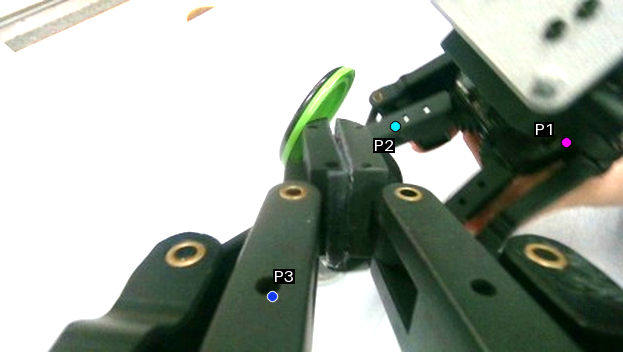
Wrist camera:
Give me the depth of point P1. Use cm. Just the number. 11.2
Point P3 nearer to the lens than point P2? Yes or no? yes
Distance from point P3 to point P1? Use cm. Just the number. 11.9
